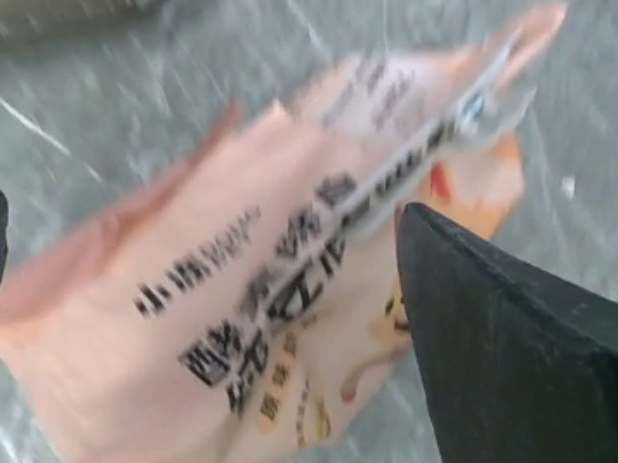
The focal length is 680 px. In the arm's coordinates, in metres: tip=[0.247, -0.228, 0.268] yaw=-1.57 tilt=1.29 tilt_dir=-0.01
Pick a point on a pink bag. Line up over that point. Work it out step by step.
Pink bag: at (214, 326)
Going straight down, the gripper lands at: (209, 296)
Gap right in the image ≈ 0.002 m
Gap up in the image ≈ -0.011 m
Image right, in the arm's axes = (cos(yaw), sin(yaw)) = (cos(-1.57), sin(-1.57)) = (0.001, -1.000)
Image up, in the arm's axes = (-sin(yaw), cos(yaw)) = (1.000, 0.001)
Move = gap right × image right + gap up × image up = 0.002 × (0.001, -1.000) + (-0.011) × (1.000, 0.001) = (-0.011, -0.002) m
New position = tip + move = (0.247, -0.228) + (-0.011, -0.002) = (0.236, -0.230) m
Length of the move = √((-0.011)² + (-0.002)²) = 0.011 m
Lined up to begin with (within 0.02 m)? 0.011 < 0.02, so yes
